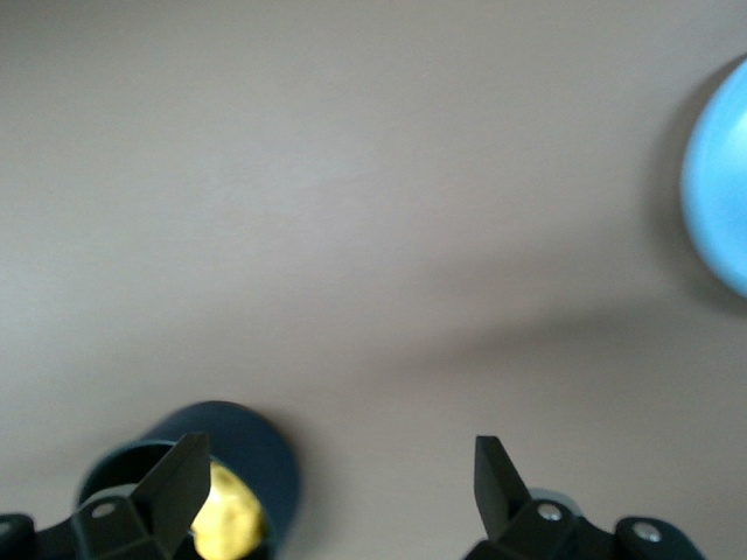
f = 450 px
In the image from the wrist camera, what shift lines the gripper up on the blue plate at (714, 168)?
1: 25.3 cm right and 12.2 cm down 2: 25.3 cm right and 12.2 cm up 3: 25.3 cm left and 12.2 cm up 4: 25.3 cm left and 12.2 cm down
2: 25.3 cm right and 12.2 cm up
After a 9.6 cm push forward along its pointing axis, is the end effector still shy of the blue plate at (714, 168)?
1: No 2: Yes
2: Yes
